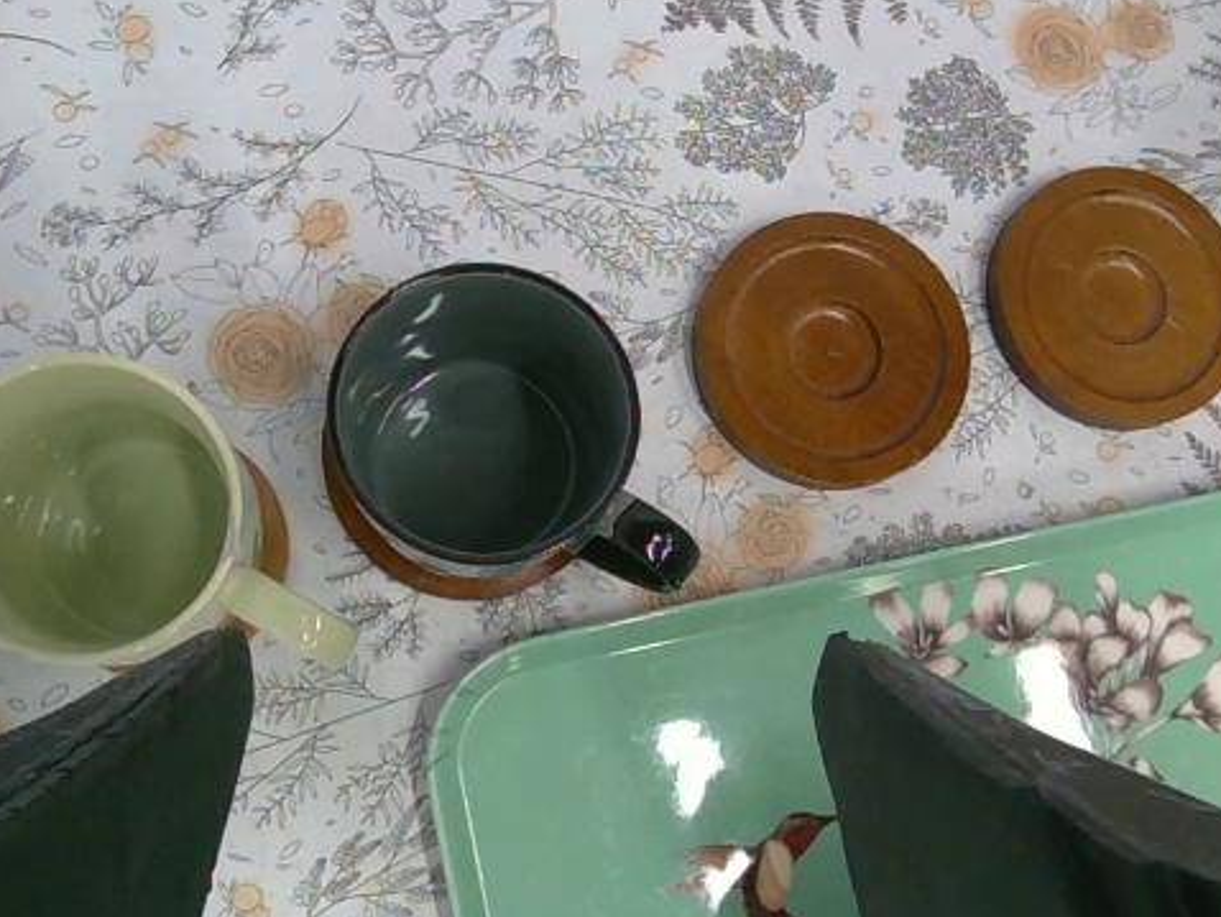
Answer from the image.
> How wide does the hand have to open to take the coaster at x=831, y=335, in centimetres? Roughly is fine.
Somewhere near 11 centimetres.
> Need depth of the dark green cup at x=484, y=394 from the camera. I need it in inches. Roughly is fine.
Somewhere near 16 inches.
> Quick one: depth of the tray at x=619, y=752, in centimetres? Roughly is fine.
Roughly 40 centimetres from the viewpoint.
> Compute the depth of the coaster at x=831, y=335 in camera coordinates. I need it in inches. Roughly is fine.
It's 17 inches away.
